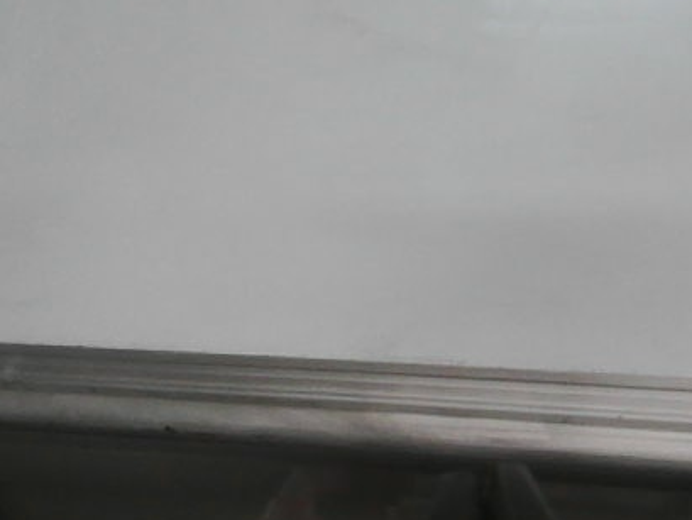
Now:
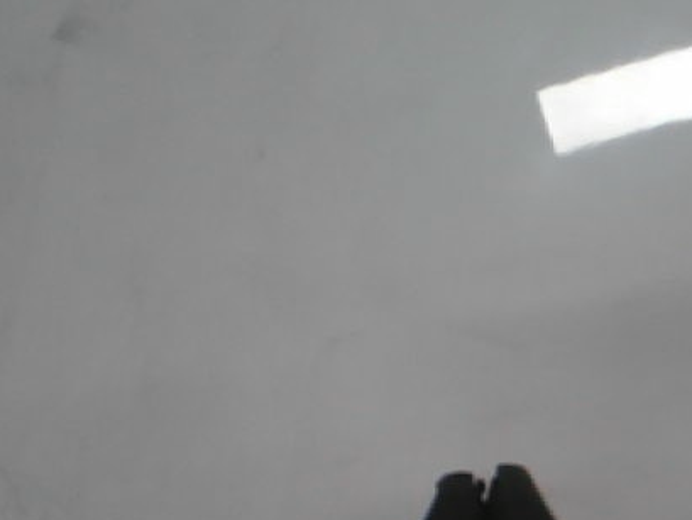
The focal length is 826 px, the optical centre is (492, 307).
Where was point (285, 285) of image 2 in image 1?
out of view
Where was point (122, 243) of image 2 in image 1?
out of view
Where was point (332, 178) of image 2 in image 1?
out of view
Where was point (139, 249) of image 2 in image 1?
out of view
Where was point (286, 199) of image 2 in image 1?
out of view
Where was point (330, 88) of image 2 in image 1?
out of view
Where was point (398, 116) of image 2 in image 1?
out of view
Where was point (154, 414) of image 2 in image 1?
out of view
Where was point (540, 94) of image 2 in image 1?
out of view
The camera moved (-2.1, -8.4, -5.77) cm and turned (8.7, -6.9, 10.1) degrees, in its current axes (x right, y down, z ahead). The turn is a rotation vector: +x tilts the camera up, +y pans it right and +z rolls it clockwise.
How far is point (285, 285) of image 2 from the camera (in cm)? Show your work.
Match in image 1: out of view, so can't triangulate
Depth by eye ~ 30.3 cm
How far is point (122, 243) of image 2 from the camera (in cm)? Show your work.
Match in image 1: out of view, so can't triangulate
Depth by eye ~ 33.0 cm
